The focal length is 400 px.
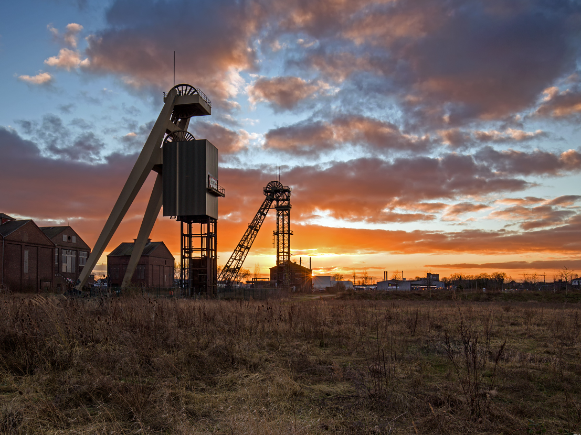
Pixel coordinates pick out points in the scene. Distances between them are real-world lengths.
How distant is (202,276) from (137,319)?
2529 cm

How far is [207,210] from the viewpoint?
32642 mm

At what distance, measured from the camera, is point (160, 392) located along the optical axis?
5.70 m

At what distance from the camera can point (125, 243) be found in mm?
70696

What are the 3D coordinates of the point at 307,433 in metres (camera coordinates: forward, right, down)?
(4.52, 0.19, 2.46)

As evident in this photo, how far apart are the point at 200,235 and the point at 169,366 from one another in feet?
92.0

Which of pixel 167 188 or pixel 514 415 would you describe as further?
pixel 167 188

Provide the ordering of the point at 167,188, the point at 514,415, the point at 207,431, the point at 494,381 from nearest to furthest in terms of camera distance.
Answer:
the point at 207,431, the point at 514,415, the point at 494,381, the point at 167,188

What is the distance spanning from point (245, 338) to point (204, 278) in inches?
992

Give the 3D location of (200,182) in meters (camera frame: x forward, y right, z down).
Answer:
(32.68, -7.40, -2.87)

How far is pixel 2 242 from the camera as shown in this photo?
1755 inches

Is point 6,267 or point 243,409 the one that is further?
point 6,267

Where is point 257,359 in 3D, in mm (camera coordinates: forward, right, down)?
(7850, -647, 2821)

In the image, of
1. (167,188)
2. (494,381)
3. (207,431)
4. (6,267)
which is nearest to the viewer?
(207,431)

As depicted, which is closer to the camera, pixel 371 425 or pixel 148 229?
pixel 371 425

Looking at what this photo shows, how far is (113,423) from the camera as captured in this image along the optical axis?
4.86 meters

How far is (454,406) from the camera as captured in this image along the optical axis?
5627 mm

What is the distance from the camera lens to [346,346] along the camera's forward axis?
32.5 feet

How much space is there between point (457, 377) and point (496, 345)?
156 inches

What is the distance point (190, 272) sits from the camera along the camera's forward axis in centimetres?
3418

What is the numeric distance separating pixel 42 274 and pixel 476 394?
57054mm

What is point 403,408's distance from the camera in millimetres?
5580

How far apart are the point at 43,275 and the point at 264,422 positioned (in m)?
56.0
